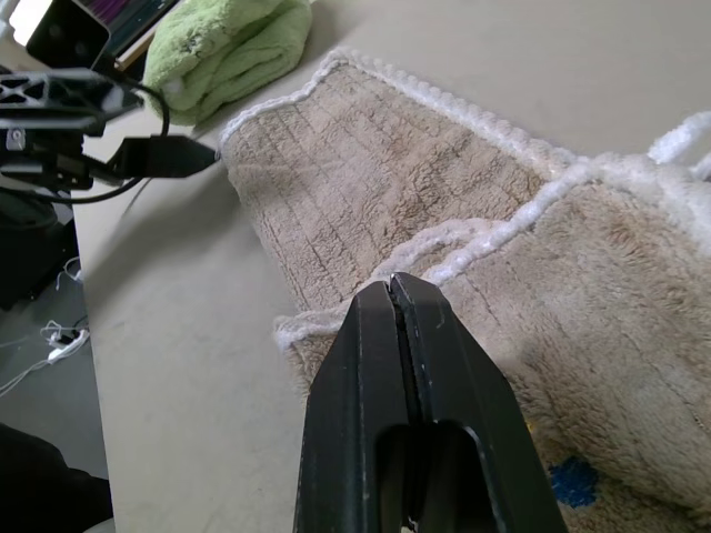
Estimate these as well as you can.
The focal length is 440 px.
Input: Distance of the spot at pixel 453,201 from the lens in centimetres? Format: JSON
Output: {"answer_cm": 16.8}
Input: Quick one: depth of the spot at pixel 371,247 in centimetres? Format: JSON
Output: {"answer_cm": 17.5}
Input: Judging from the image, how far is the spot at pixel 437,144 from the spot at pixel 26,73 in centimetres? Format: JSON
Output: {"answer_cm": 19.8}
Input: Does the spot at pixel 438,341 appear closer to the camera than the spot at pixel 437,144 in this picture? Format: JSON
Output: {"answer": true}
